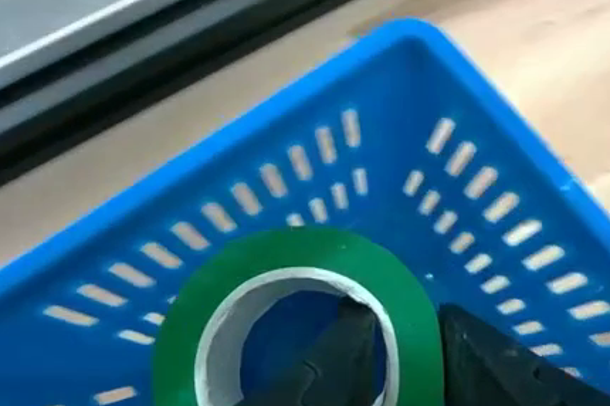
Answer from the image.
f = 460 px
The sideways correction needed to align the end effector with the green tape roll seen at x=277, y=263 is 0.03 metres to the left.
